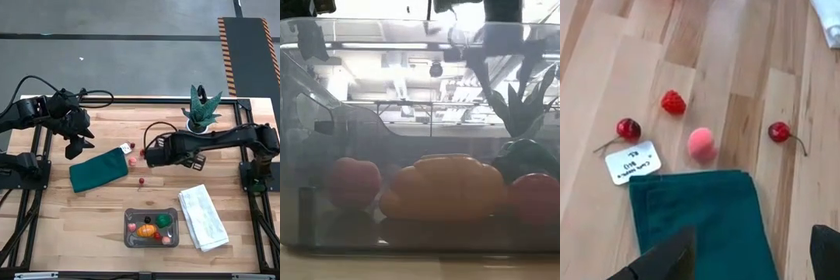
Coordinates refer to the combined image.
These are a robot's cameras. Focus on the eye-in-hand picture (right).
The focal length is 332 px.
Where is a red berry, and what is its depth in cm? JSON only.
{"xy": [672, 102], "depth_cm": 35.1}
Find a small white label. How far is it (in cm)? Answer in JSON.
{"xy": [633, 161], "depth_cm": 33.7}
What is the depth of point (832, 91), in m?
0.426
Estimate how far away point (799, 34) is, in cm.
44.4
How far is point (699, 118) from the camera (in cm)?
37.2
